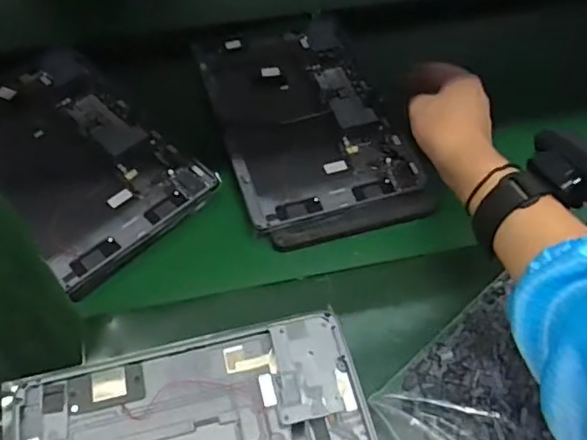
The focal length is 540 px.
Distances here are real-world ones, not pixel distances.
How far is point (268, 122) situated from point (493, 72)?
28.3 cm

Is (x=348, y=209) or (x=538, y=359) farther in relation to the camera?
(x=348, y=209)

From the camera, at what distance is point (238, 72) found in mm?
570

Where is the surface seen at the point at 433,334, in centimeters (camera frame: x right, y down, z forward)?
(10.7, 8.8, 42.3)

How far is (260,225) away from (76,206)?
158 millimetres

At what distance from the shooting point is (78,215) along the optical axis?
451mm

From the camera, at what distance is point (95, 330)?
402mm

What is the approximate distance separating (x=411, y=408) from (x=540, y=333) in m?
0.109

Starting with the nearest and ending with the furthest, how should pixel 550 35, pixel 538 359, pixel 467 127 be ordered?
pixel 538 359, pixel 467 127, pixel 550 35

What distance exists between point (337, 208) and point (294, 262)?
0.065 metres

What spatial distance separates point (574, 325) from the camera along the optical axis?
0.305 m

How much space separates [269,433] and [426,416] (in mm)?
172

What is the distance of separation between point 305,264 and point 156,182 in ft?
0.494

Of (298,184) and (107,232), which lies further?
(298,184)

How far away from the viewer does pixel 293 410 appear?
26.3cm

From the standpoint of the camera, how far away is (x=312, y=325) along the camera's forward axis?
282mm

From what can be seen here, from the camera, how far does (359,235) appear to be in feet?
1.563

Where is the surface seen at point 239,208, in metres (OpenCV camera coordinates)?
(-0.047, -0.010, 0.473)

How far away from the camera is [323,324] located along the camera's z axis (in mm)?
283

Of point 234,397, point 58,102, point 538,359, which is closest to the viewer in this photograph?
point 234,397

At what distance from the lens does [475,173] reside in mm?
401

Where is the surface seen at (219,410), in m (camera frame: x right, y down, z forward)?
(-0.036, 0.093, 0.266)

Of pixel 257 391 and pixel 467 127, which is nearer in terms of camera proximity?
pixel 257 391
